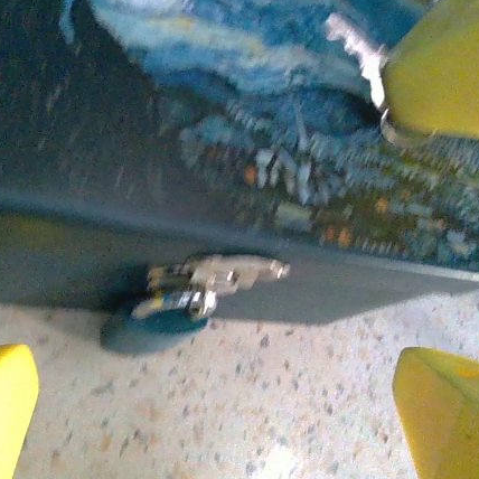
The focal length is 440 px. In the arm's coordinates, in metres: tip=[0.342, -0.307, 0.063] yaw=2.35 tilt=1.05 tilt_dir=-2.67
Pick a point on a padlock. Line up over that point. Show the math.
Padlock: at (158, 323)
Spot straight below the gripper: (140, 392)
Error right in the picture ≈ -0.005 m (as if seen from straight overhead; perspective puts the point's pixel right of the landing spot)
Error up in the picture ≈ 0.015 m
Picture right, in the arm's axes = (cos(yaw), sin(yaw)) = (cos(2.35), sin(2.35)) = (-0.703, 0.711)
Picture up, in the arm's axes = (-sin(yaw), cos(yaw)) = (-0.711, -0.703)
Move = error right × picture right + error up × picture up = -0.005 × (-0.703, 0.711) + 0.015 × (-0.711, -0.703) = (-0.007, -0.014) m
Target = tip + move = (0.342, -0.307) + (-0.007, -0.014) = (0.335, -0.321) m
Distance to move = √((-0.007)² + (-0.014)²) = 0.016 m
Lined up before the move (within 0.02 m)? 0.016 < 0.02, so yes
